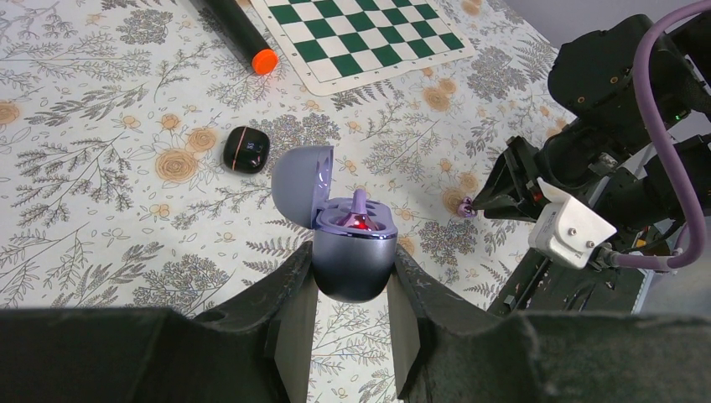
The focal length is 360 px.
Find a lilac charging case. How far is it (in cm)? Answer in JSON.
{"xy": [354, 252], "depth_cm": 10.8}
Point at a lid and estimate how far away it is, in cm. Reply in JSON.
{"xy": [302, 170], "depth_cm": 10.8}
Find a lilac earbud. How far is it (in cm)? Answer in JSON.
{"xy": [356, 220], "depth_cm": 11.1}
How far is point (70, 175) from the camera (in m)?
0.331
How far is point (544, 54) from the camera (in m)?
0.694
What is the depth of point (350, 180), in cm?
42.4
